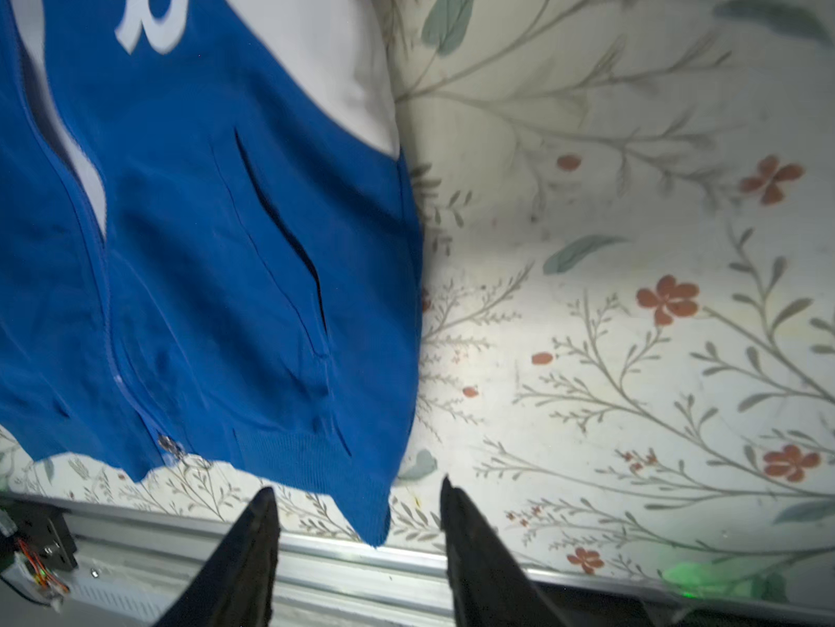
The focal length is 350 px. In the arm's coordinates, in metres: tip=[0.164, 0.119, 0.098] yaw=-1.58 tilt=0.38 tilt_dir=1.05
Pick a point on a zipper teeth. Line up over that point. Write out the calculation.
Zipper teeth: pixel (80, 203)
Going straight down, the gripper lands at: (430, 366)
Error right in the picture ≈ -0.214 m
Error up in the picture ≈ 0.073 m
Picture right, in the arm's axes = (cos(yaw), sin(yaw)) = (cos(-1.58), sin(-1.58)) = (-0.009, -1.000)
Picture up, in the arm's axes = (-sin(yaw), cos(yaw)) = (1.000, -0.009)
Move = error right × picture right + error up × picture up = -0.214 × (-0.009, -1.000) + 0.073 × (1.000, -0.009) = (0.075, 0.213) m
Target = tip + move = (0.164, 0.119) + (0.075, 0.213) = (0.239, 0.332) m
Length of the move = √(0.075² + 0.213²) = 0.226 m
Already lined up (within 0.02 m)? 0.226 ≥ 0.02, so no
